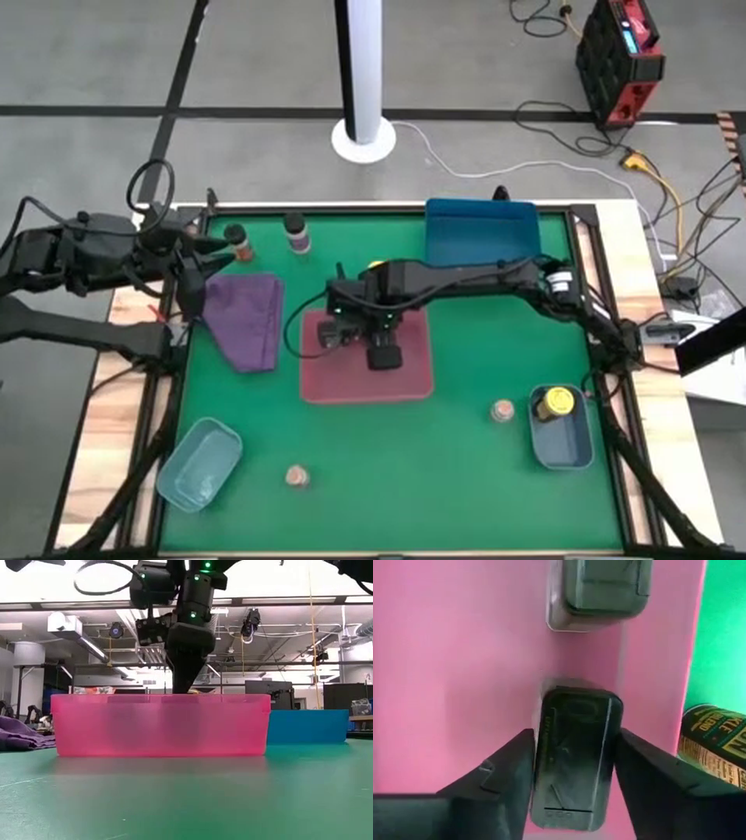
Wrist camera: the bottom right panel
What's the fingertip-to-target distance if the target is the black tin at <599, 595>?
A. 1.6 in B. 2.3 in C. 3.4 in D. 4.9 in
B.
